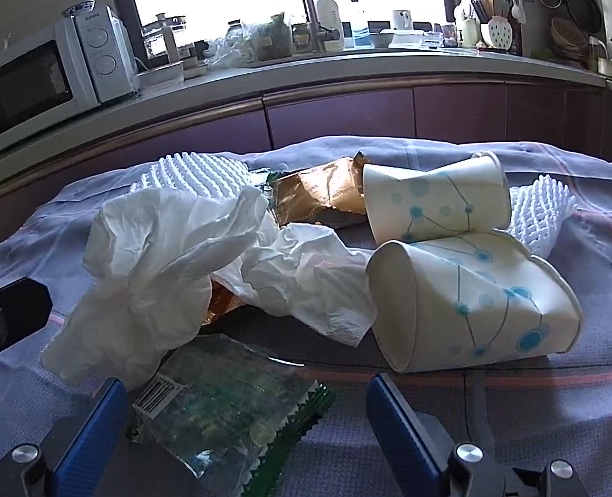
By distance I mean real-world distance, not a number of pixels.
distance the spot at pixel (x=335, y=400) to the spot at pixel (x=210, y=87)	612 millimeters
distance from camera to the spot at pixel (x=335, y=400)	136 millimeters
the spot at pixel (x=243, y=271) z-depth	147 millimeters
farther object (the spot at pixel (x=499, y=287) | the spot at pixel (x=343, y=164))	the spot at pixel (x=343, y=164)
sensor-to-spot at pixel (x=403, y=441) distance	83 millimeters
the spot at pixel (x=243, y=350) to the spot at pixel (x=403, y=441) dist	74 millimeters
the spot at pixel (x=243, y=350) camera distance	136 millimeters
